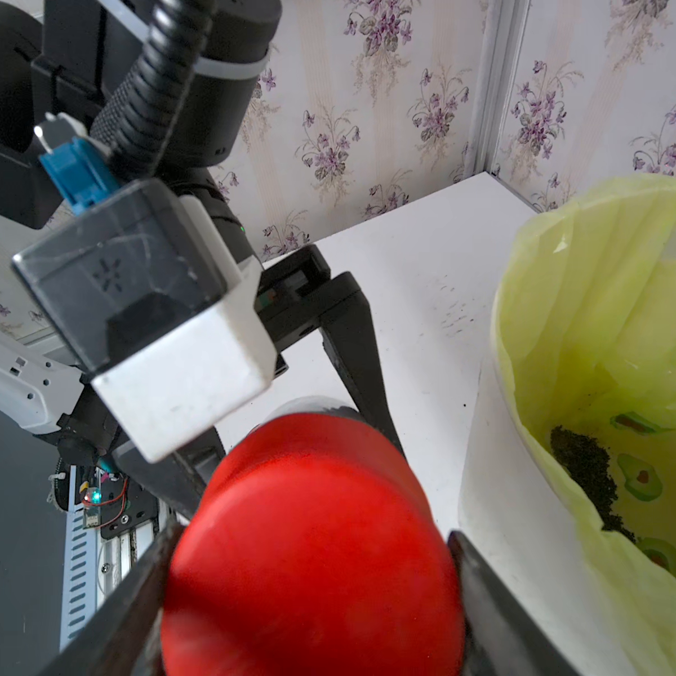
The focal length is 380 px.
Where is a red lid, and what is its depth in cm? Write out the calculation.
Position in the image: (312, 581)
Opposite edges: (178, 544), (444, 544)
Apparent size = 444 - 178 = 266 px
True size: about 5.6 cm
Distance = focal length * true size / apparent size = 380 * 5.6 / 266 = 8.0 cm
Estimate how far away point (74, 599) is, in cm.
43.9
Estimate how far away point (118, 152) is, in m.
0.087
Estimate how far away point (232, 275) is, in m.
0.084
